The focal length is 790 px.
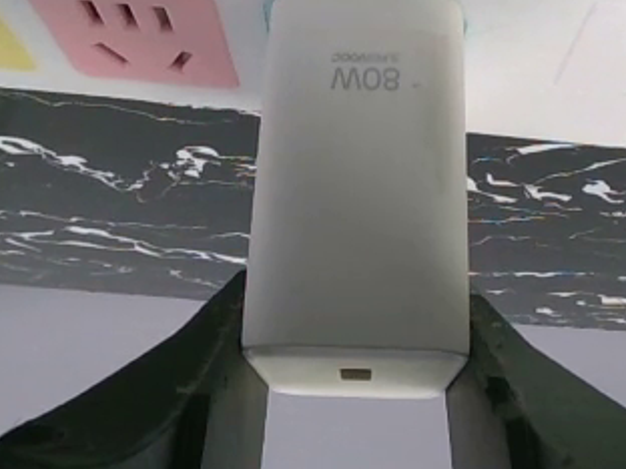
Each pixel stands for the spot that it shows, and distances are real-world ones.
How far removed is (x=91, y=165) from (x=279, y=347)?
8.33 inches

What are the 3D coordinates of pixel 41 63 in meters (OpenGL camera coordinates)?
(-0.054, 0.034, -0.158)

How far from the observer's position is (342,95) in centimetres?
11.8

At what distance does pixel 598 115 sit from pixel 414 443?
0.42 m

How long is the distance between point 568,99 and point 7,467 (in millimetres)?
117

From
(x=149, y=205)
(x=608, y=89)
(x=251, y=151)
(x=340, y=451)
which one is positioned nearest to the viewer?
(x=608, y=89)

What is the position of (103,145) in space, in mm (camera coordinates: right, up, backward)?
(-73, 32, -280)

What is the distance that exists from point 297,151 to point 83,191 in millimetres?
236

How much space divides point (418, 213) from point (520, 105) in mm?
48

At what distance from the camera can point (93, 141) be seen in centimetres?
27.9

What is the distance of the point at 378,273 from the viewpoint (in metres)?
0.11

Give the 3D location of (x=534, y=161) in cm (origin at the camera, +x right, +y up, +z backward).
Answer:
(7.1, 2.3, -24.5)

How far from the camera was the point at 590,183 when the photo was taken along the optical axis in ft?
0.85

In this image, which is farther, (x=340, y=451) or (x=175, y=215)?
(x=340, y=451)

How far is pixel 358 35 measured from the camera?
0.12m

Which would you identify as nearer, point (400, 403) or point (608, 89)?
point (608, 89)

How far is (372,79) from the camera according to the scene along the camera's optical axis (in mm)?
118

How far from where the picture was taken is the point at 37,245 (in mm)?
438

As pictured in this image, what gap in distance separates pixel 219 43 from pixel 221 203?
0.612 ft

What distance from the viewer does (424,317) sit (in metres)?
0.11

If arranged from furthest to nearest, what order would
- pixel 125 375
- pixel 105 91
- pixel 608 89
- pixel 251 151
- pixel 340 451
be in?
pixel 340 451
pixel 251 151
pixel 105 91
pixel 608 89
pixel 125 375

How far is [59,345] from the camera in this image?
23.48 inches
